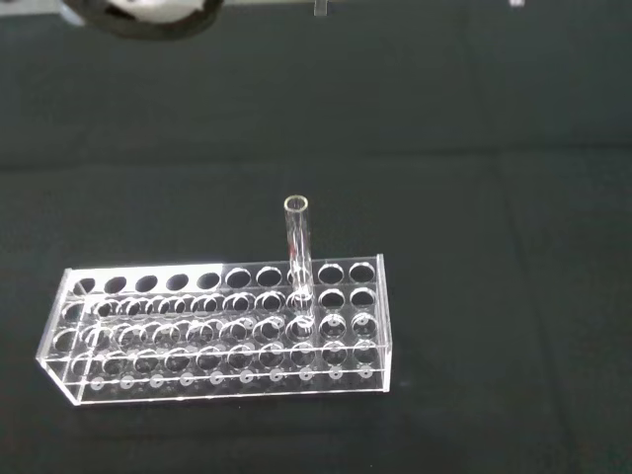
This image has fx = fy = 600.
### distance from camera to pixel [600, 174], in millimetres?
618 mm

### distance from camera to pixel [444, 127], in millimetres?
676 mm

### distance from camera to pixel [419, 407], in millimetres?
463 mm

### distance from camera to pixel [310, 310], in millimetres?
455 mm

### distance from camera to pixel [232, 28], in millimetres?
835 mm

### distance from camera to pixel [601, 430], in millimetres?
446 mm

### Tell me the distance from the viewpoint to pixel [164, 179]. Measure in millimetres.
645 mm

### what is distance between pixel [419, 407] and pixel [164, 179]
Measure in millimetres.
358 mm

